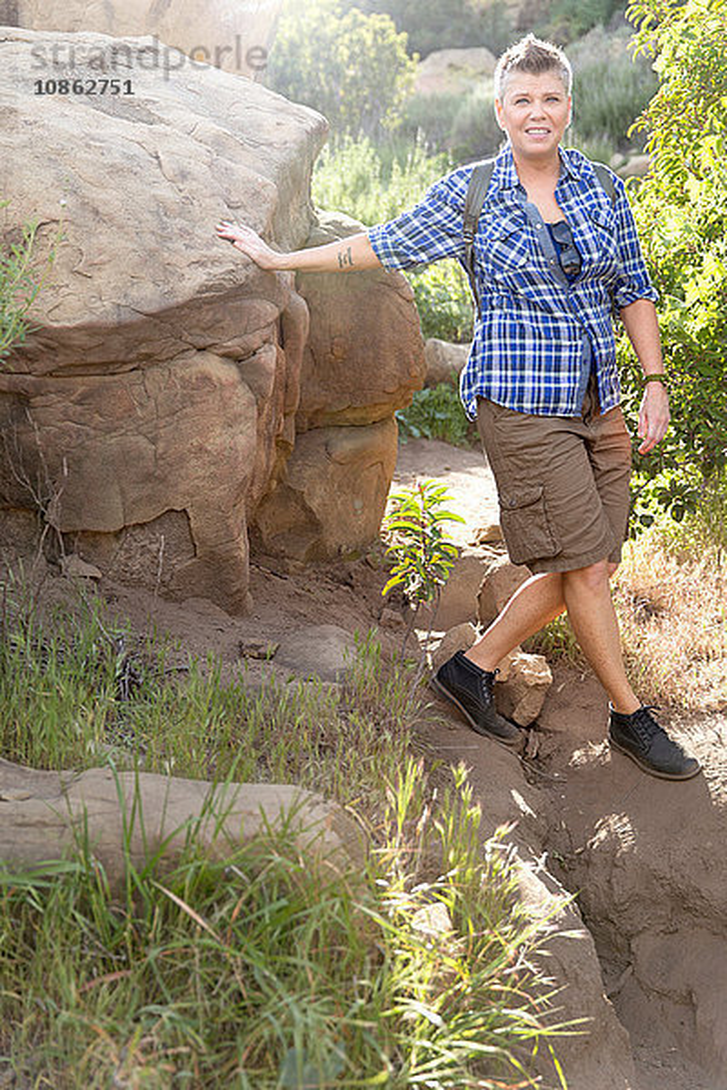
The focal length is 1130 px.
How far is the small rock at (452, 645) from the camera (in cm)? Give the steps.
Edges: (431, 660), (477, 628)
Actual size ≈ 21.1 cm
Size in the image = sqrt((477 - 431)^2 + (660 - 628)^2) = 56 px
Depth = focal length * actual size / size in the image = 1130 * 21.1 / 56 = 425.8 cm
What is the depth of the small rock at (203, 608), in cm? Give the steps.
Edges: (182, 603), (231, 619)
Actual size ≈ 19.3 cm
Size in the image = sqrt((231 - 182)^2 + (619 - 603)^2) = 52 px
Depth = focal length * actual size / size in the image = 1130 * 19.3 / 52 = 419.4 cm
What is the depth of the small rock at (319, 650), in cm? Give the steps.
Edges: (275, 654), (355, 654)
Actual size ≈ 28.9 cm
Size in the image = 355 - 275 = 80 px
Depth = focal length * actual size / size in the image = 1130 * 28.9 / 80 = 408.2 cm
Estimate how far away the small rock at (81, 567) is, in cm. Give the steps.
Edges: (59, 564), (101, 571)
Actual size ≈ 15.1 cm
Size in the image = sqrt((101 - 59)^2 + (571 - 564)^2) = 43 px
Depth = focal length * actual size / size in the image = 1130 * 15.1 / 43 = 396.8 cm
